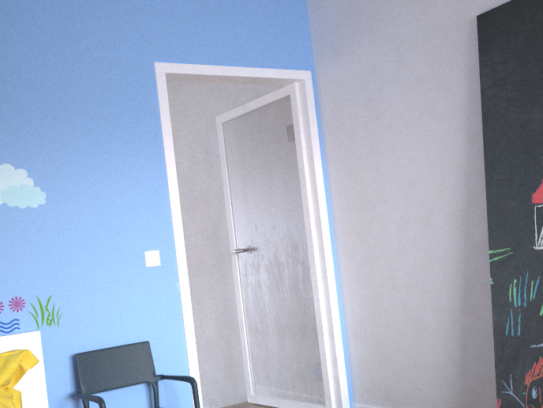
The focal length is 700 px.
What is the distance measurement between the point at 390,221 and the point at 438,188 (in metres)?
0.40

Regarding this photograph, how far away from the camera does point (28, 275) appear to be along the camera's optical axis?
3.29 m

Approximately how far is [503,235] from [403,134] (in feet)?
2.96

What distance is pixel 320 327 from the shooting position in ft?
14.0

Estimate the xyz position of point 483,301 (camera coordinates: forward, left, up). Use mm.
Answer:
(3342, -1019, -469)

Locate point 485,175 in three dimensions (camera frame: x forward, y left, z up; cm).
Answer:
(317, -97, 12)

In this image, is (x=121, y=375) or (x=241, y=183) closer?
(x=121, y=375)

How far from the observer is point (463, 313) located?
11.3 ft

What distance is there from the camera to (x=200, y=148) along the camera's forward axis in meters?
5.71

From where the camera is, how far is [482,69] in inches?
127

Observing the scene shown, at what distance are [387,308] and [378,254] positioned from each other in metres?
0.31

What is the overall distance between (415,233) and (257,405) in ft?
6.23

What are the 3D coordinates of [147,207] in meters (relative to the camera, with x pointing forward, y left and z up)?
(3.66, 0.65, -0.02)

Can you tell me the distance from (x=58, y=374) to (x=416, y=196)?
201 centimetres

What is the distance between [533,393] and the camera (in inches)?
114

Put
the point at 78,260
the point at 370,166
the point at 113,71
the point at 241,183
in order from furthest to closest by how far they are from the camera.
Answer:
the point at 241,183 > the point at 370,166 > the point at 113,71 > the point at 78,260

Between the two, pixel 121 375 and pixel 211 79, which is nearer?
pixel 121 375

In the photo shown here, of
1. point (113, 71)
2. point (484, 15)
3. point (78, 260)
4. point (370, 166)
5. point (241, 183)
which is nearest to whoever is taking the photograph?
point (484, 15)

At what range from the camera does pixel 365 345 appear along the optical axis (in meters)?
4.10

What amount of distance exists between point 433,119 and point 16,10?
212 cm

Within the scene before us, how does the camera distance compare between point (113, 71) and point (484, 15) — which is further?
point (113, 71)

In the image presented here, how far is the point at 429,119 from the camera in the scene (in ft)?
11.8

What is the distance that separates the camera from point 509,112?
3078mm
